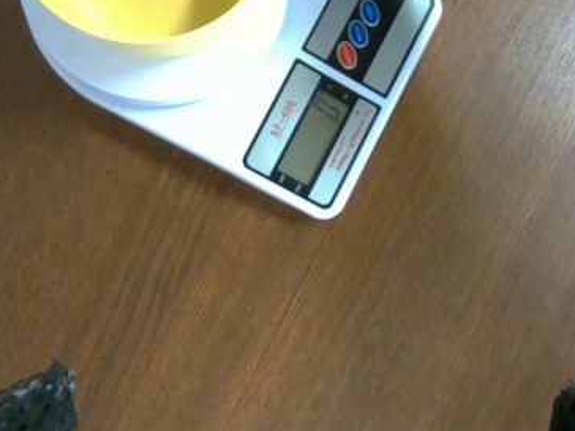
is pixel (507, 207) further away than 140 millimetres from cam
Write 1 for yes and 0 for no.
1

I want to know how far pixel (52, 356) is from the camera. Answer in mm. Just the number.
298

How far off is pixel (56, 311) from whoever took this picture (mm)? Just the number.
300

